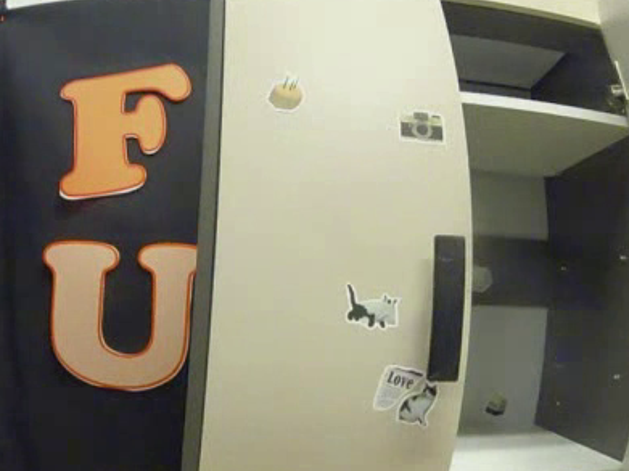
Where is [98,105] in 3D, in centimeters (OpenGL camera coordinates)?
(-42.8, 31.7, -96.8)

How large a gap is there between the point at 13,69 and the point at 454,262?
1.051m

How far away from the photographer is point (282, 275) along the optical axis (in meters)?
0.494

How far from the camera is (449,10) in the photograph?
0.599m

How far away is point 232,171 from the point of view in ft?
1.664

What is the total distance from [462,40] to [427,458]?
2.035ft

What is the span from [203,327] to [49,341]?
60.7cm

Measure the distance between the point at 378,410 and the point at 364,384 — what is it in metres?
0.034

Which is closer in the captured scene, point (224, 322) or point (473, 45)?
point (224, 322)

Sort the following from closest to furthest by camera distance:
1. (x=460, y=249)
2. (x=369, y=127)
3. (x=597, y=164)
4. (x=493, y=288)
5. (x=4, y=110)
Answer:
(x=460, y=249) < (x=369, y=127) < (x=597, y=164) < (x=493, y=288) < (x=4, y=110)

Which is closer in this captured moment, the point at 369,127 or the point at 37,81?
the point at 369,127

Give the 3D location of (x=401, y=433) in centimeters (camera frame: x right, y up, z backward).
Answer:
(9.8, -22.0, -48.3)

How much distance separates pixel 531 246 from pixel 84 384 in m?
0.880

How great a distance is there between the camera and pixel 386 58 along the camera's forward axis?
545 millimetres

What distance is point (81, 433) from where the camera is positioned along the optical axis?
88.6 centimetres

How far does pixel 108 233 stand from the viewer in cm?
93.3

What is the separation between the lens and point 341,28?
0.550m

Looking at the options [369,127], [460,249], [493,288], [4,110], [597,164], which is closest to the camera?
[460,249]

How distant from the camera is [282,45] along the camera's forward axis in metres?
0.541

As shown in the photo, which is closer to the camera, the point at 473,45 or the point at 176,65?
the point at 473,45

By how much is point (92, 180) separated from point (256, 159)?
0.575 meters

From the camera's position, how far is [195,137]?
968 millimetres

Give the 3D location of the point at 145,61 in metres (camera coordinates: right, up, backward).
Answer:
(-0.332, 0.425, -0.991)
